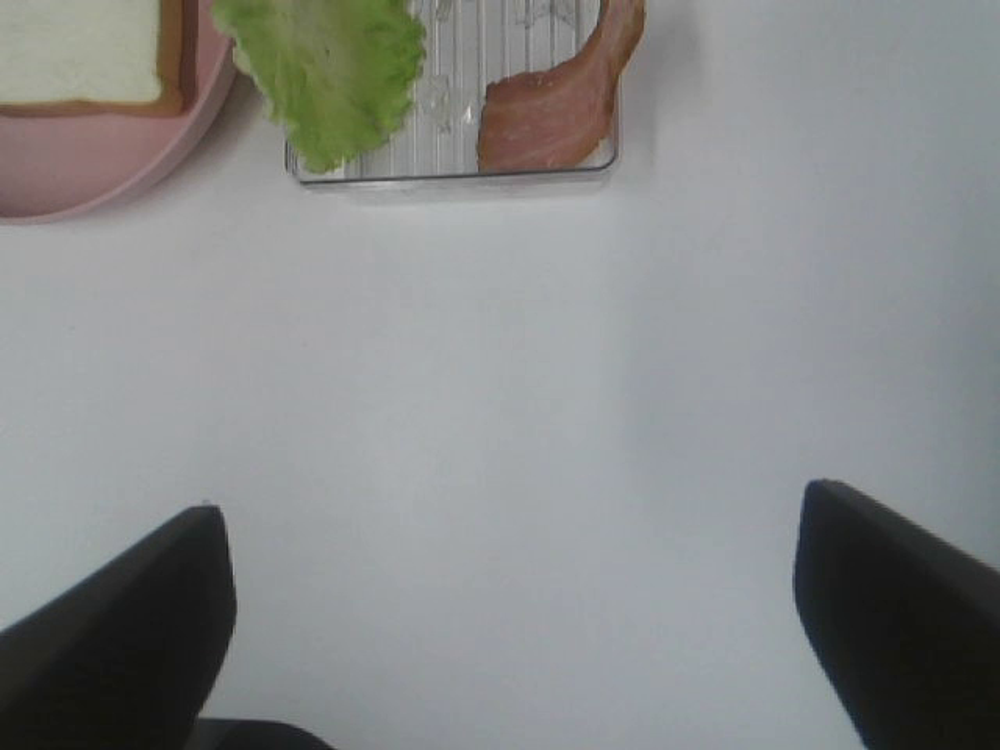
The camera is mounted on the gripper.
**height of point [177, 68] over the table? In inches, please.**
Its height is 0.6 in.

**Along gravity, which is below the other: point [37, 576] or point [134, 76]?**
Point [37, 576] is lower.

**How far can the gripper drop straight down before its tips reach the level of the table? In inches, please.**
The tips are 8.7 in up.

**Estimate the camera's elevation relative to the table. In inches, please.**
The camera is at 13.5 in.

